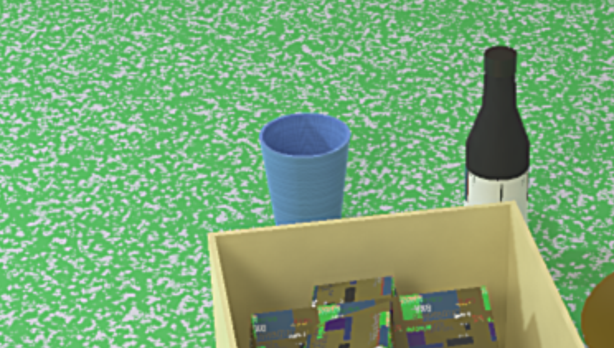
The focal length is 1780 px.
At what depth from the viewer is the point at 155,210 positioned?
1.824 meters

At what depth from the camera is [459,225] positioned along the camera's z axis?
1494mm

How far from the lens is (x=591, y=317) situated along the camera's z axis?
160.3 centimetres

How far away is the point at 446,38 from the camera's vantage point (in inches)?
84.26
